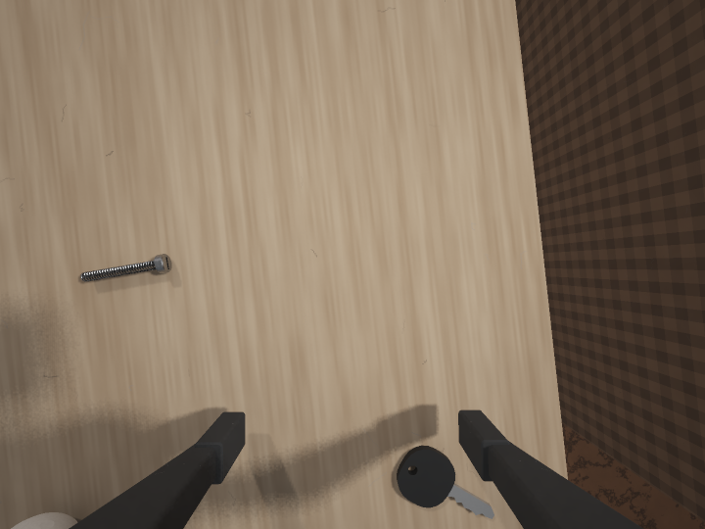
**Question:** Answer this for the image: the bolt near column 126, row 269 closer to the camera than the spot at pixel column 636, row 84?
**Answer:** Yes.

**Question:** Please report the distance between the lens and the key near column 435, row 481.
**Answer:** 13.6 cm.

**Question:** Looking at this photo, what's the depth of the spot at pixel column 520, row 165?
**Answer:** 14.1 cm.

